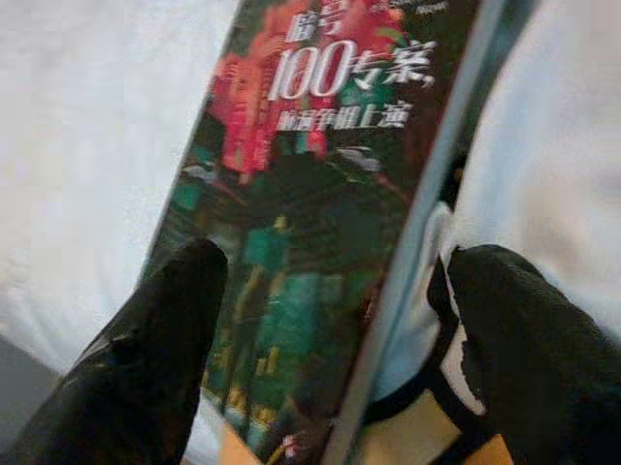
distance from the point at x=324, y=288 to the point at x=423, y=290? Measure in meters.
They're about 0.031 m apart.
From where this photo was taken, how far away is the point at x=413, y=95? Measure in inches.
Somewhere near 4.8 in.
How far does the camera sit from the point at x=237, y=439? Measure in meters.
It's 0.138 m away.
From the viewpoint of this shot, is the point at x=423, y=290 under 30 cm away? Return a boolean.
True
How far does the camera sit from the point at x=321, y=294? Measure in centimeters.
12.8 cm from the camera.
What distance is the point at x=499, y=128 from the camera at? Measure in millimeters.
I'd say 102 mm.
